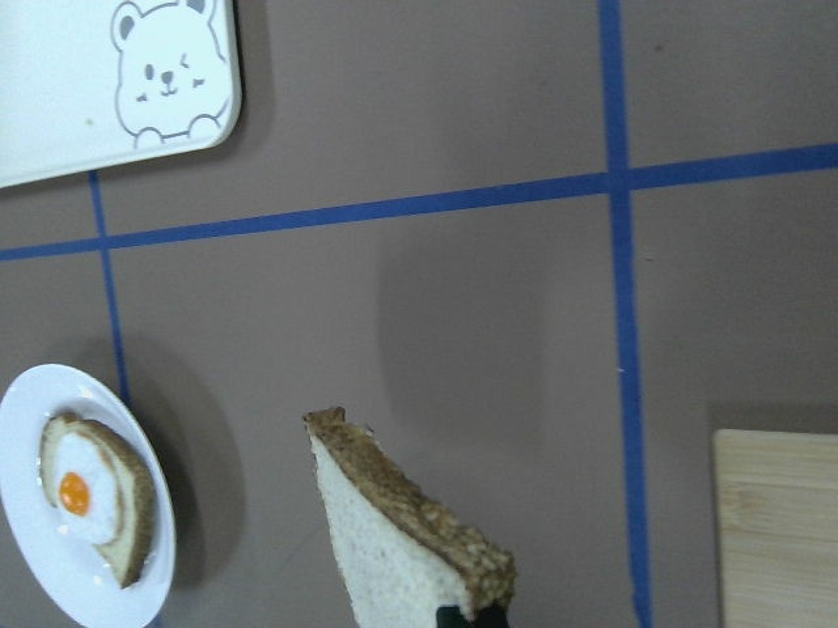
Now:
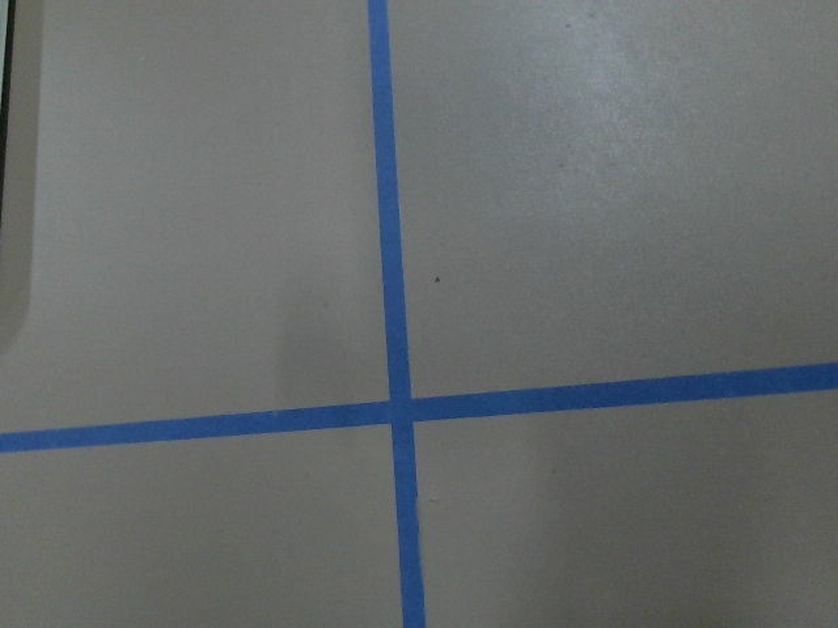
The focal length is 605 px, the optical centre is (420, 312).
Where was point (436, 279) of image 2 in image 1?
[658, 47]
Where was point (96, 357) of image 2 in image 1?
[340, 149]
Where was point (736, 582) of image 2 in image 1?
out of view
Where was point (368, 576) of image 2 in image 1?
[587, 321]
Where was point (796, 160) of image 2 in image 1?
out of view
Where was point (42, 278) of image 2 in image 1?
[285, 81]
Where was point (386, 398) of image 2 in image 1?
[605, 169]
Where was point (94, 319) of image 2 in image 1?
[334, 115]
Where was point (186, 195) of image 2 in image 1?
out of view
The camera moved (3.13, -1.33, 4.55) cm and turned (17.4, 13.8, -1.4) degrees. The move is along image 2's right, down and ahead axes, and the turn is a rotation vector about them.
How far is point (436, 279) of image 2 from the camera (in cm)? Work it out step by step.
In image 1: (658, 47)
Lens distortion: small
Without the rotation = (658, 47) rotated by (-17.4, -13.8, 1.4) degrees = (493, 259)
Shift in x = 493 − 436 = 57 px
Pixels from centre = 493 − 420 = 73 px
Depth = (focal length × move right − pixels from centre × move ahead) / shift = (605 × 3.13 − 73 × 4.55) / 57 = (1893.65 − 332.15) / 57 = 1561.5 / 57 = 27.4 cm
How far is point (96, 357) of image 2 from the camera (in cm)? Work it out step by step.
In image 1: (340, 149)
Lens distortion: small
Without the rotation = (340, 149) rotated by (-17.4, -13.8, 1.4) degrees = (190, 329)
Shift in x = 190 − 96 = 94 px
Pixels from centre = 190 − 420 = -230 px
Depth = (focal length × move right − pixels from centre × move ahead) / shift = (605 × 3.13 − (-230) × 4.55) / 94 = (1893.65 − (-1046.5)) / 94 = 2940.15 / 94 = 31.3 cm
